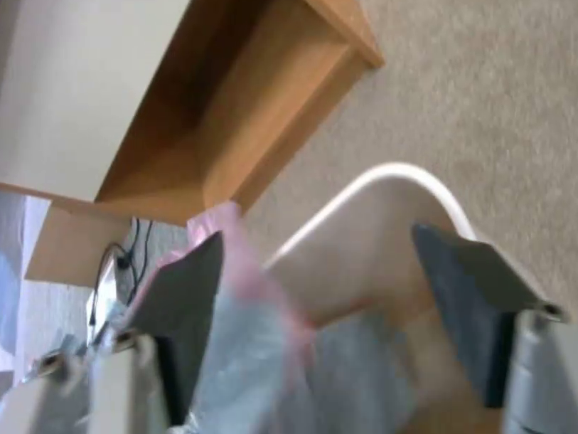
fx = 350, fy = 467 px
farther of pixel 460,55 and pixel 365,11: pixel 365,11
pixel 365,11 distance from pixel 237,194: 12.6 inches
pixel 460,55 / pixel 508,178 distance: 5.4 inches
true distance pixel 282,176 to pixel 276,114: 3.9 inches
pixel 237,194 camera distance: 25.3 inches
pixel 276,114 depth: 22.7 inches
estimated depth of pixel 282,176: 25.4 inches
pixel 491,8 camera range: 16.8 inches
